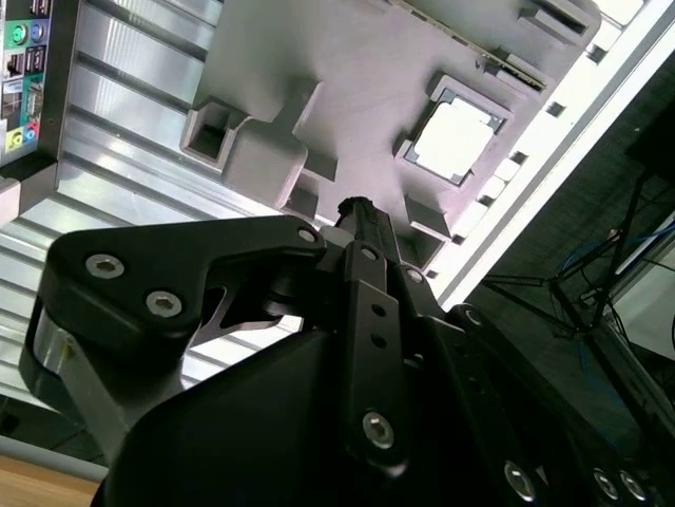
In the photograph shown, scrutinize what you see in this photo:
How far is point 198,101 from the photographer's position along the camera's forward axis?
294 millimetres

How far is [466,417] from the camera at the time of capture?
75mm

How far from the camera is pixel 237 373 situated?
72 millimetres

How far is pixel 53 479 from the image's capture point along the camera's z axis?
0.792 meters

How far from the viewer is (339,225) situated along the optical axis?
162mm

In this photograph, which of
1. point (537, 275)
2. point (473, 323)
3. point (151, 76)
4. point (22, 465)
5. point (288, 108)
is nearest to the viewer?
point (473, 323)

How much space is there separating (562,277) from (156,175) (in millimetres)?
1196

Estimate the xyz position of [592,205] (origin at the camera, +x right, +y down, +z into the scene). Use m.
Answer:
(0.759, -0.132, 1.228)

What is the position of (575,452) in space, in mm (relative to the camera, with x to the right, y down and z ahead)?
(48, 41, 83)

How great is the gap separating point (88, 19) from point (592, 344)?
3.720ft

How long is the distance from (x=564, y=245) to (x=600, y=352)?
0.425 metres

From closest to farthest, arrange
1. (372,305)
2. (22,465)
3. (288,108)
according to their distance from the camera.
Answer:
(372,305) < (288,108) < (22,465)

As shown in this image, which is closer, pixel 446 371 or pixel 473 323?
pixel 446 371

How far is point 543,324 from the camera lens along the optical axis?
4.798 ft

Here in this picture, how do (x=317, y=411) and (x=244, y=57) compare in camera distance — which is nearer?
(x=317, y=411)

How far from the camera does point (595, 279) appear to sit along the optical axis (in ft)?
4.204

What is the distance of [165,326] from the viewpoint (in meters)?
0.071

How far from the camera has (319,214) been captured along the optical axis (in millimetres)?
337

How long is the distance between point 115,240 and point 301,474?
0.186 ft

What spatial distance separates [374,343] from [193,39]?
0.271m

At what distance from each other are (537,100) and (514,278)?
44.22 inches

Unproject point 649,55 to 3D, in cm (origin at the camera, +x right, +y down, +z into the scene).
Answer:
(20.5, -12.7, 27.1)

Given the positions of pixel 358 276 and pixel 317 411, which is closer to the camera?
pixel 317 411
